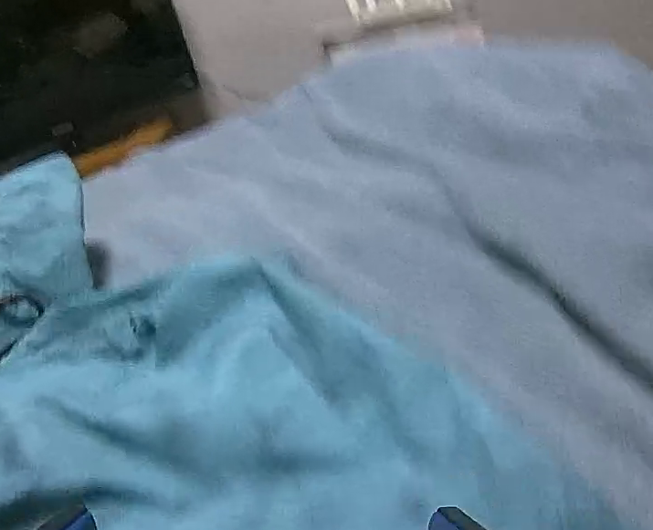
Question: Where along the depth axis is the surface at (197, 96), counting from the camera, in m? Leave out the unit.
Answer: 1.81

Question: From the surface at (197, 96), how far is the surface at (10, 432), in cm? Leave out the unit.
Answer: 160

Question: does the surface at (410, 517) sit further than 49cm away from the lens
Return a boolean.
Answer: False

